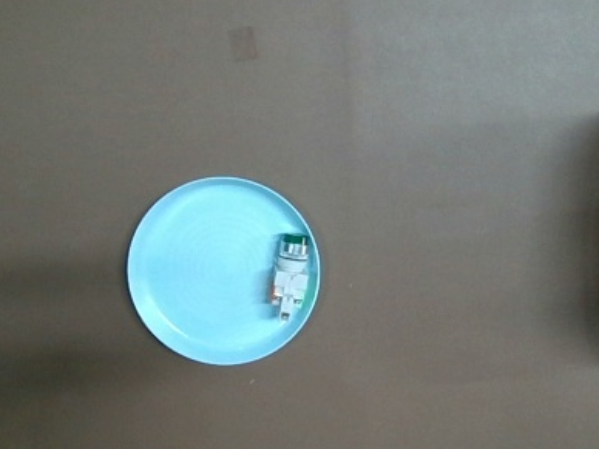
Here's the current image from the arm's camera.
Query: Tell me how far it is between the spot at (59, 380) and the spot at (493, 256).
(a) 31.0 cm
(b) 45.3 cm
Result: (b)
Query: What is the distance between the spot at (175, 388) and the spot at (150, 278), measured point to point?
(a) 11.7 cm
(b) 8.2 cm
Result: (a)
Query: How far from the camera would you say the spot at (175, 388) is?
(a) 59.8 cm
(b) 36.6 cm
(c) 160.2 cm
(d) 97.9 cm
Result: (a)
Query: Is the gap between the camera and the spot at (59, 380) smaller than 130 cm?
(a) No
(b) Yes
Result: (b)
